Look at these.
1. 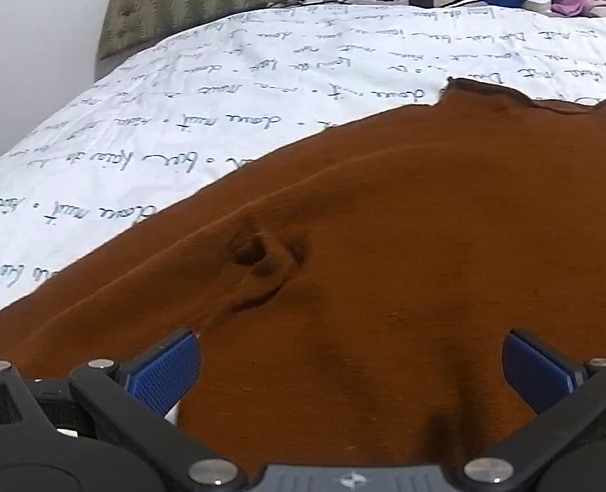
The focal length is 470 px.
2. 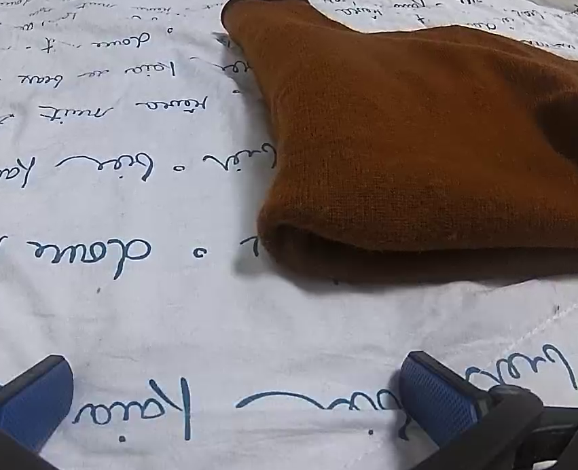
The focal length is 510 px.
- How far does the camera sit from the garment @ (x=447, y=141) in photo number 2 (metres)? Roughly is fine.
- 0.19 meters
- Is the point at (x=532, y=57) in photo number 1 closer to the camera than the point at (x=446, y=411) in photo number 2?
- no
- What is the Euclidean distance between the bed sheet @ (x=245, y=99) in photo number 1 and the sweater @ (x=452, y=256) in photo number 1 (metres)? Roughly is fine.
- 0.28 meters
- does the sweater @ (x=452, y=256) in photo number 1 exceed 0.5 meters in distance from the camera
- no
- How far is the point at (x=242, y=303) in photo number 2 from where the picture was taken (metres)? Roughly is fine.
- 0.17 meters
